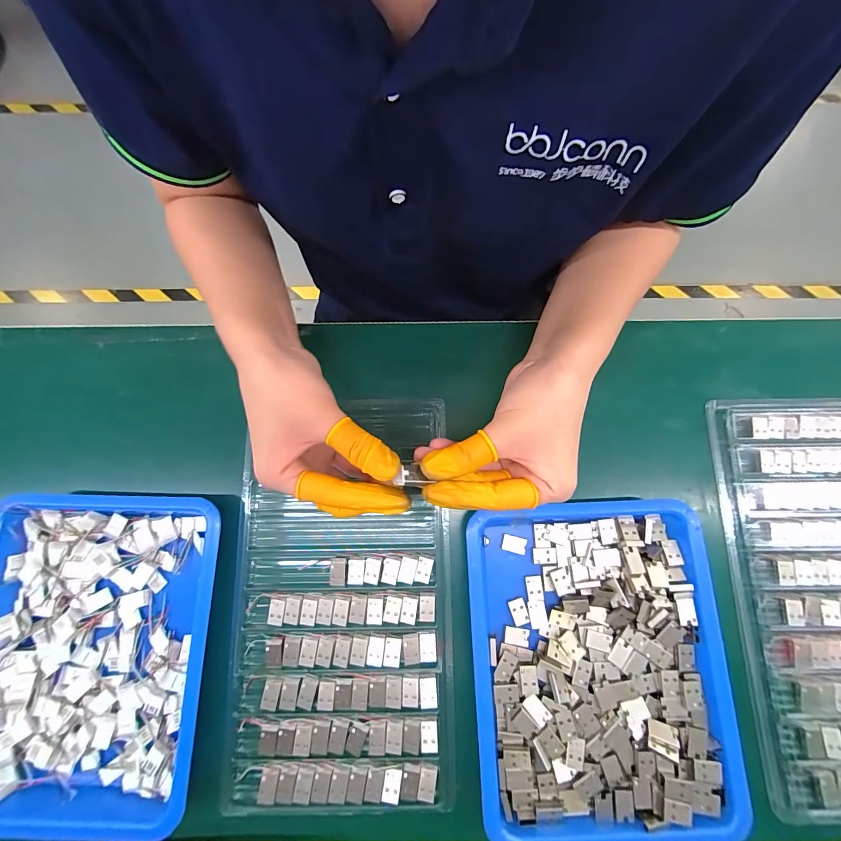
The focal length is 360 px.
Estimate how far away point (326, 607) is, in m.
0.276
